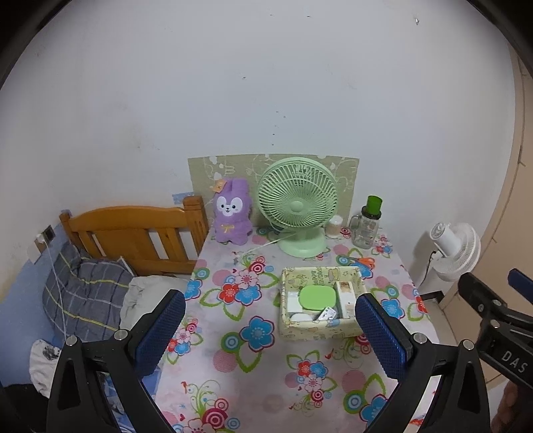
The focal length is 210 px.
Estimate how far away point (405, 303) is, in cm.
47.5
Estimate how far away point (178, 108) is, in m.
0.523
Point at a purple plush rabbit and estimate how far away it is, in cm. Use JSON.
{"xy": [232, 202], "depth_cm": 65.7}
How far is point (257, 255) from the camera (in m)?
0.664
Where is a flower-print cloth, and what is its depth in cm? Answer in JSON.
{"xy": [230, 375], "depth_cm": 35.8}
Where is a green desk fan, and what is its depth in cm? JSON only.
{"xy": [296, 190], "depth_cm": 47.0}
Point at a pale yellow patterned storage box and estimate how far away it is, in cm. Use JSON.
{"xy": [295, 278], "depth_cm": 49.9}
